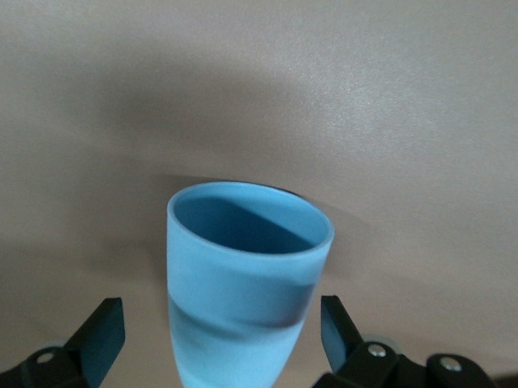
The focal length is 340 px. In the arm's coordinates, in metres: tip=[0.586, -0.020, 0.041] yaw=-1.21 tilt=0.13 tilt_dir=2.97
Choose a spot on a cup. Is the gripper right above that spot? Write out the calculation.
Cup: pixel (245, 285)
Spot straight below the gripper: (223, 303)
Offset right in the picture ~ 0.013 m
Offset up in the picture ~ 0.022 m
Picture right, in the arm's axes = (cos(yaw), sin(yaw)) = (cos(-1.21), sin(-1.21)) = (0.353, -0.936)
Picture up, in the arm's axes = (-sin(yaw), cos(yaw)) = (0.936, 0.353)
Move = offset right * picture right + offset up * picture up = 0.013 * (0.353, -0.936) + 0.022 * (0.936, 0.353) = (0.025, -0.004) m
New position = tip + move = (0.586, -0.020) + (0.025, -0.004) = (0.611, -0.024) m
Distance to move = sqrt(0.025**2 + (-0.004)**2) = 0.025 m
Lined up (within 0.02 m)? 0.025 >= 0.02, so no
